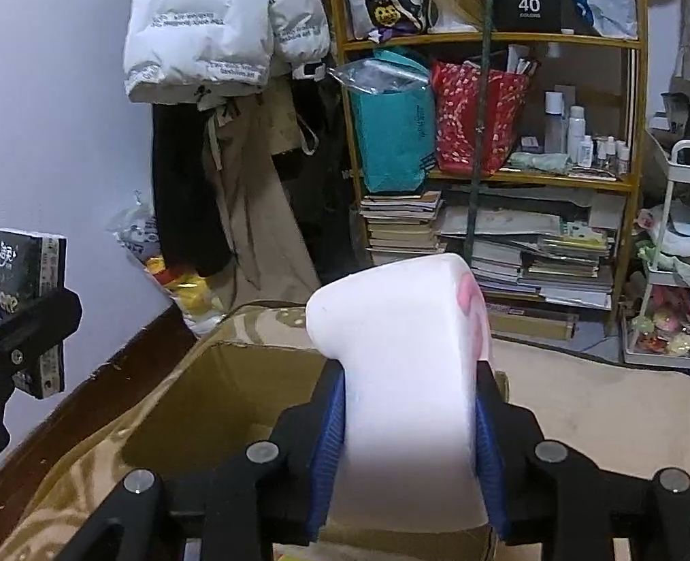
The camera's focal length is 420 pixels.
Give the depth of the box at x=205, y=406 relative to the camera. No need to be exact. Say it as you would aloud.
Thirty-four centimetres.

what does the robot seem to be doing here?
moving a white item over a cardboard box

Roughly how far is the cluttered shelf at x=490, y=141 from pixel x=538, y=443 in the actual scene? No need to be exact. Say it as you would aloud.
Eighty-nine centimetres.

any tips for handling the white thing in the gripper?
grip it gently from both sides

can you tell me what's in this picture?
a gripper with blue pads holds a white object with a pink mark above an open cardboard box, with hanging clothes and a packed shelf of bags, bottles and books in the background.

What's the camera's distance to the cluttered shelf at x=490, y=141? No need to be exact. Say it as you would aloud.
Eighty-five centimetres.

